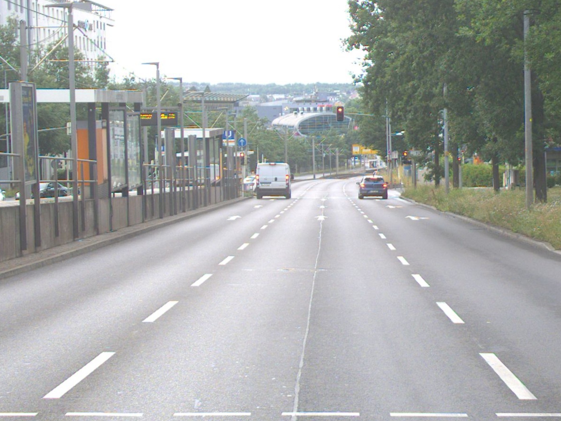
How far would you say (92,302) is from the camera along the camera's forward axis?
2013cm

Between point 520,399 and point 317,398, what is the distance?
1437 mm

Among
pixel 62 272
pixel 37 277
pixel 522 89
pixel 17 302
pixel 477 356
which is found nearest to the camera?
pixel 477 356

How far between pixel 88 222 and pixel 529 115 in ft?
52.6

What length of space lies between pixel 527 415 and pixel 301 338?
5.30 metres

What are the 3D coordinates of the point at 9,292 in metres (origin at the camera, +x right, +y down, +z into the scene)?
(-3.61, 1.08, 21.86)

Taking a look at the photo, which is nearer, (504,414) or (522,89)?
(504,414)

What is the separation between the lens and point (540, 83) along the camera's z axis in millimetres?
43494

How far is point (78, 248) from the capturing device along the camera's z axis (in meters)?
32.0

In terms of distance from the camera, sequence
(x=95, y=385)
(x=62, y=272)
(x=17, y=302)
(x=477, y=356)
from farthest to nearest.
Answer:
(x=62, y=272) → (x=17, y=302) → (x=477, y=356) → (x=95, y=385)

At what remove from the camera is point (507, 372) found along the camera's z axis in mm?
12955

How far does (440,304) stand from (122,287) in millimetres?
5074

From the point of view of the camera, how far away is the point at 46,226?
3068 centimetres

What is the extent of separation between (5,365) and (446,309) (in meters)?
7.22

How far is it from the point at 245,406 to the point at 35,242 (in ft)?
61.4

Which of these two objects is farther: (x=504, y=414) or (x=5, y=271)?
(x=5, y=271)

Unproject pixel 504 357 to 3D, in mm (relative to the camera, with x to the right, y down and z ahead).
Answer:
(1960, 1274, 14170)

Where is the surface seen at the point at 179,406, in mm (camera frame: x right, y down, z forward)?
(-690, 1322, 11117)

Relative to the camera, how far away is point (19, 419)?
10.6 m

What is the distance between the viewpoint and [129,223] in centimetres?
4224

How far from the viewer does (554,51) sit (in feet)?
119

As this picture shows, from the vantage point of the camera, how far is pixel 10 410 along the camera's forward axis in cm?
1103

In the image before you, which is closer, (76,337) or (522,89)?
(76,337)
